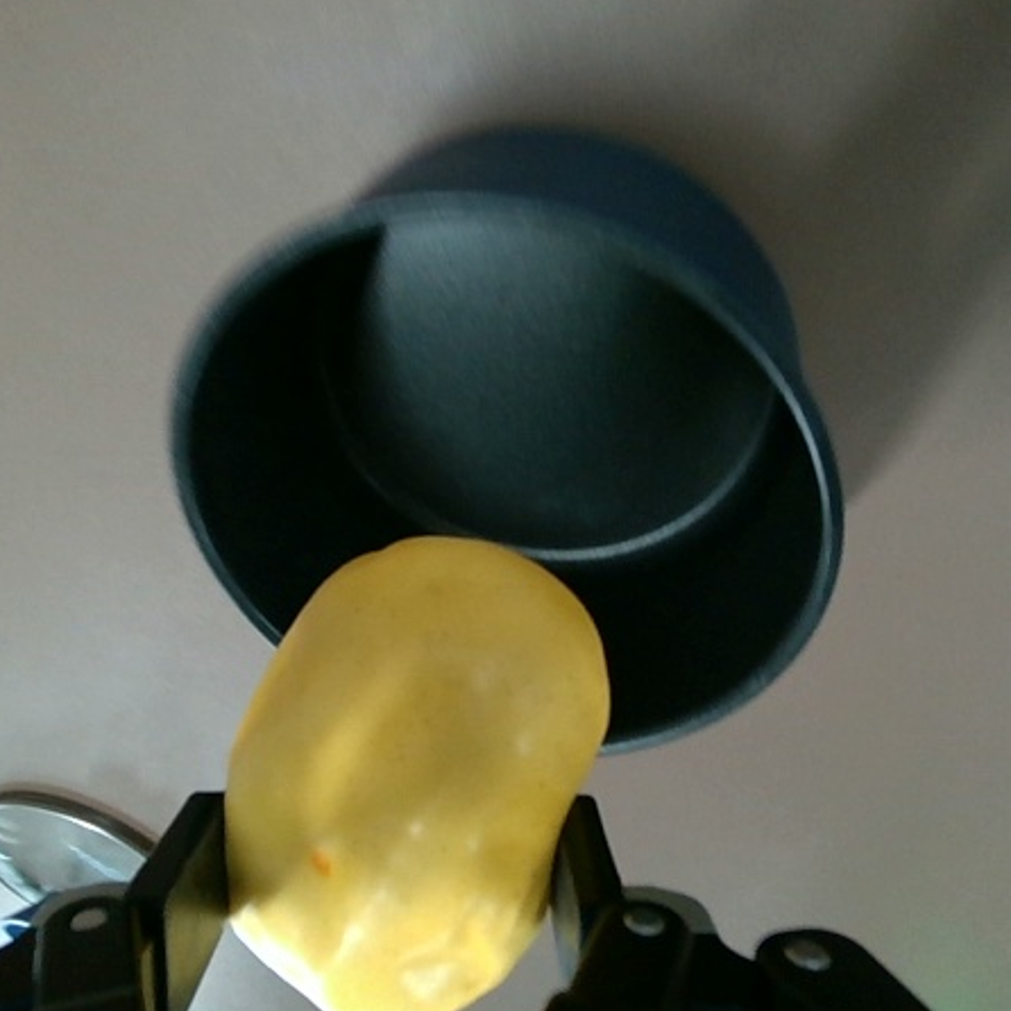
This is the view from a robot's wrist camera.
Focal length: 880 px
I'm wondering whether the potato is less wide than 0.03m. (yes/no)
No.

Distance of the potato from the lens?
0.135m.

